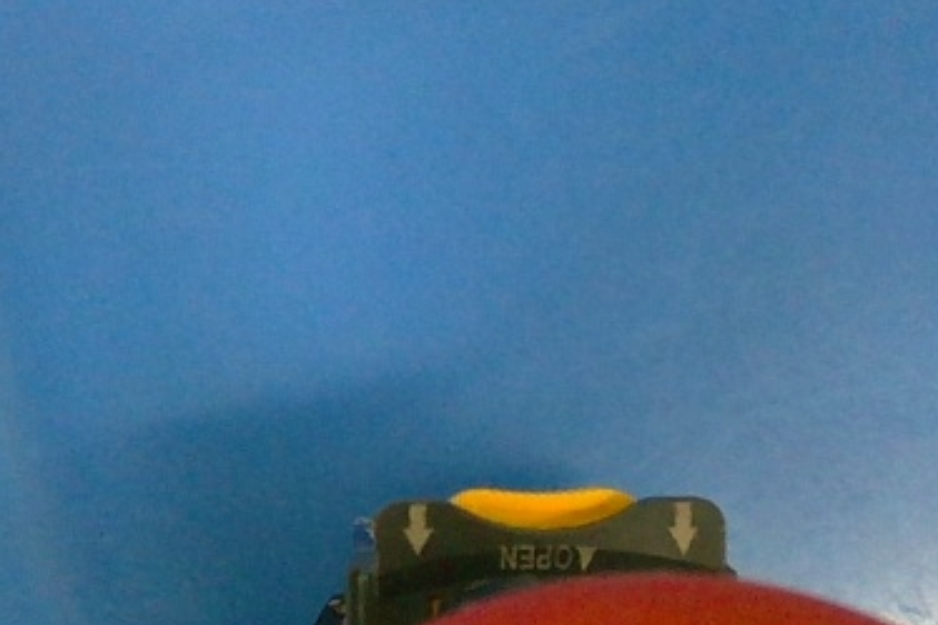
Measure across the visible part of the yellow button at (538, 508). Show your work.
Real size ≈ 1.4 cm
Edge pixels: (465, 510), (625, 507)
Size in the image = √((625 − 465)² + (510 − 507)²) = 160 px
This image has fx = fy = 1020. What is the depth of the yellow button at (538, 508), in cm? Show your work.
Depth = focal length × real size ÷ size in the image = 1020 × 1.4 ÷ 160 = 8.9 cm
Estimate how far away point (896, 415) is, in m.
0.13
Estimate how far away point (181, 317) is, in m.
0.12
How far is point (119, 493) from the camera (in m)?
0.12
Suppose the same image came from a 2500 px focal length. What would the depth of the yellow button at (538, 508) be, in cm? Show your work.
Depth = focal length × real size ÷ size in the image = 2500 × 1.4 ÷ 160 = 21.9 cm
